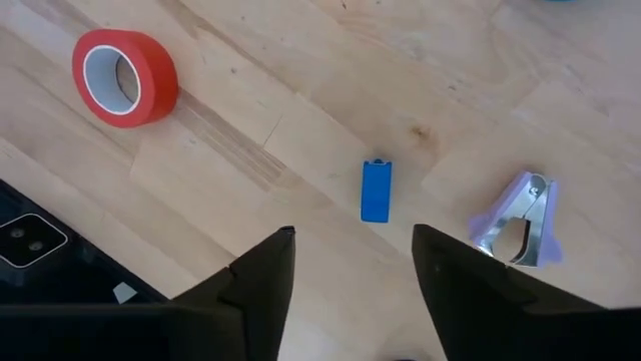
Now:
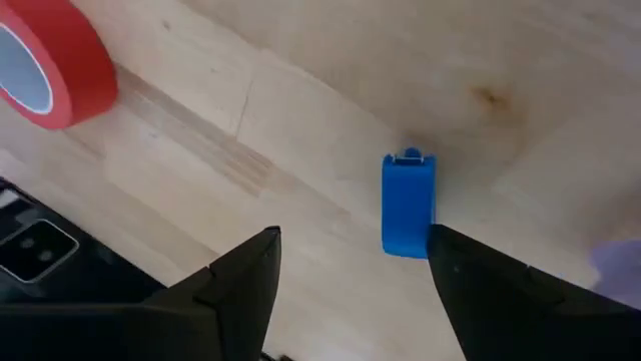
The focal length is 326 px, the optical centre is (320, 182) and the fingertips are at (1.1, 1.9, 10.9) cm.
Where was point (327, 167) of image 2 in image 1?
[323, 169]
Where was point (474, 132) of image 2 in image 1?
[410, 151]
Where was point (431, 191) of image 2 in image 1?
[389, 183]
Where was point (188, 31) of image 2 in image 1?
[249, 76]
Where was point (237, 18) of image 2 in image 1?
[286, 74]
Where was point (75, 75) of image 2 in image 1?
[160, 91]
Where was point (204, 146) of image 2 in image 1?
[234, 151]
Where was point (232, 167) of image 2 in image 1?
[253, 168]
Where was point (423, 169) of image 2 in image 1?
[386, 169]
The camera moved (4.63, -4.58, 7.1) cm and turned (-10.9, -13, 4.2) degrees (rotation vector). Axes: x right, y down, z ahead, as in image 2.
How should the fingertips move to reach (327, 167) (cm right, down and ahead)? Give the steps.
Same point in image 1: (323, 169)
Lens distortion: small
With the camera's turn undone = (323, 169) rotated by (10.9, 13, -4.2) degrees = (396, 101)
Parallax in x = 396 − 327 = 69 px
Pixels from centre = 396 − 320 = 76 px
Depth = (focal length × move right − pixels from centre × move ahead) ÷ parallax = (326 × 4.63 − 76 × 7.1) ÷ 69 = (1509.38 − 539.6) ÷ 69 = 969.78 ÷ 69 = 14.1 cm
Right of the camera = (x − centre x) × depth ÷ focal length = (327 − 320) × 14.1 ÷ 326 = 0.3 cm
Down from the camera = (y − centre y) × depth ÷ focal length = (167 − 182) × 14.1 ÷ 326 = -0.6 cm
Offset = (right, down, depth) − fingertips = (0.3, -0.6, 14.1) − (1.1, 1.9, 10.9) = (-0.8, -2.5, 3.2) cm
Between the fingers? no
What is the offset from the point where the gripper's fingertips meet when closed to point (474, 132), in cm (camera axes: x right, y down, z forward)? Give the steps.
Same point in image 1: (410, 151)
Lens distortion: small
With the camera's turn undone = (410, 151) rotated by (10.9, 13, -4.2) degrees = (497, 69)
Parallax in y = 69 − 132 = -63 px
Pixels from centre = 69 − 182 = -113 px
Depth = (focal length × move down − pixels from centre × move ahead) ÷ parallax = (326 × (-4.58) − (-113) × 7.1) ÷ (-63) = (-1493.08 − (-802.3)) ÷ (-63) = -690.78 ÷ (-63) = 11.0 cm
Right of the camera = (x − centre x) × depth ÷ focal length = (474 − 320) × 11.0 ÷ 326 = 5.2 cm
Down from the camera = (y − centre y) × depth ÷ focal length = (132 − 182) × 11.0 ÷ 326 = -1.7 cm
Offset = (right, down, depth) − fingertips = (5.2, -1.7, 11.0) − (1.1, 1.9, 10.9) = (4.1, -3.6, 0.1) cm
Between the fingers? no
